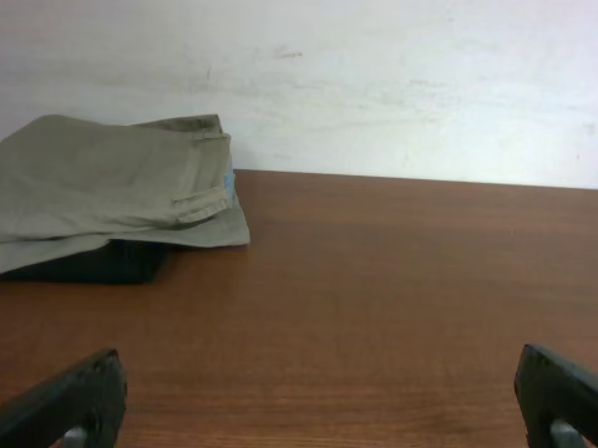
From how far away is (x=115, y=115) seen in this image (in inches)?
23.85

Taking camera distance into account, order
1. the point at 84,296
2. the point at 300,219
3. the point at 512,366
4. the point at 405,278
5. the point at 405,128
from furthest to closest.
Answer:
the point at 405,128, the point at 300,219, the point at 405,278, the point at 84,296, the point at 512,366

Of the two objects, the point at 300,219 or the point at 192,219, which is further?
the point at 300,219

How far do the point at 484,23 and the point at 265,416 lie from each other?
0.53 metres

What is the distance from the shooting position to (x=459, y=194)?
582 millimetres

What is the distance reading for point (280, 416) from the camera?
0.897 feet

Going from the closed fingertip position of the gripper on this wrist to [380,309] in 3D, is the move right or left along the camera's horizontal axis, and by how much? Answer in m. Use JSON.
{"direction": "right", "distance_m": 0.070}

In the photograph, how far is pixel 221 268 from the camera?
41.8cm

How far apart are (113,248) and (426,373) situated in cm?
30.5

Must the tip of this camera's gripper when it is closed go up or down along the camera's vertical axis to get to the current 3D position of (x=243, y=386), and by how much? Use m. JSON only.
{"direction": "down", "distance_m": 0.083}

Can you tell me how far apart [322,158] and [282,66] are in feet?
0.47

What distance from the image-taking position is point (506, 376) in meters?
0.30

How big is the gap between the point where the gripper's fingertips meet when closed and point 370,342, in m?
0.25

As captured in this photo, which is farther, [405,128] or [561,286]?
[405,128]

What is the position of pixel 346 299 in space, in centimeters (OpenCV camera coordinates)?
(4.6, 7.1, 37.9)

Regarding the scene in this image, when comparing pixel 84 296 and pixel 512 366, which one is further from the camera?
pixel 84 296

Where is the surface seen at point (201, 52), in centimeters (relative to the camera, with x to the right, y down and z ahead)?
(-13.1, -23.1, 55.3)

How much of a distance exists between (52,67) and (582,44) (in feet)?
2.37

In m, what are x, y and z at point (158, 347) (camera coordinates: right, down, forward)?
(-0.110, 0.098, 0.324)

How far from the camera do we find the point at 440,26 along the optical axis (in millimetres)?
515

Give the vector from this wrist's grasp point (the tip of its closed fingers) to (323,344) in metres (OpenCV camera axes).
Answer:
(0.015, 0.065, 0.235)

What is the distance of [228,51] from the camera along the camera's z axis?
0.55 m

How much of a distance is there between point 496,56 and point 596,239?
10.73 inches

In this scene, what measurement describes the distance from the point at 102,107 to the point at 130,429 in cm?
48.5

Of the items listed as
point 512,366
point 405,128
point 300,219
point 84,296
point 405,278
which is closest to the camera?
point 512,366

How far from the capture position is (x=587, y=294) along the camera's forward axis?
391mm

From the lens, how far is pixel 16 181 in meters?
0.43
